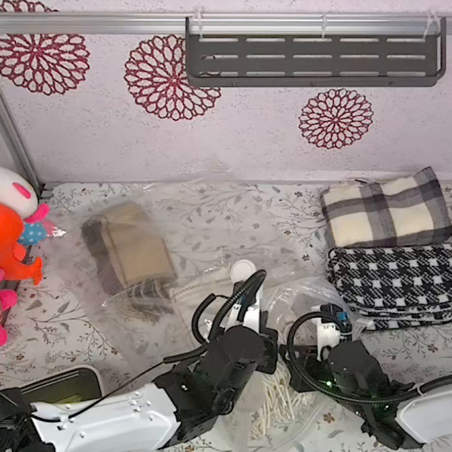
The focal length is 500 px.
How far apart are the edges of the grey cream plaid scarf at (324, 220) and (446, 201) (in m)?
0.27
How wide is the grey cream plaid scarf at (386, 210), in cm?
17.4
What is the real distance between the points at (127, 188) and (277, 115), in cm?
40.8
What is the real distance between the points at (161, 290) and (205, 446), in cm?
31.1
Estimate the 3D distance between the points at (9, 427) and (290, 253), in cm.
71.3
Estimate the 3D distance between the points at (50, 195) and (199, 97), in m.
0.45
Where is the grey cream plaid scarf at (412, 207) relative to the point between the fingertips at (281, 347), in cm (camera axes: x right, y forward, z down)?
30.0, 19.9, -26.1
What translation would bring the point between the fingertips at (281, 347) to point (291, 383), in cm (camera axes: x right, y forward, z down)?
1.2, -8.9, 3.7
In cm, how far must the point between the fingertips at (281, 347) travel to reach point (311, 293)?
14.3
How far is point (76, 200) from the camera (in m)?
1.21
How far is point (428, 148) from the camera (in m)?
1.21
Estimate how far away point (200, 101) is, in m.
1.10
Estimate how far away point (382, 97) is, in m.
1.10
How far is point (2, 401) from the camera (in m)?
0.46
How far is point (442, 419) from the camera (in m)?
0.60
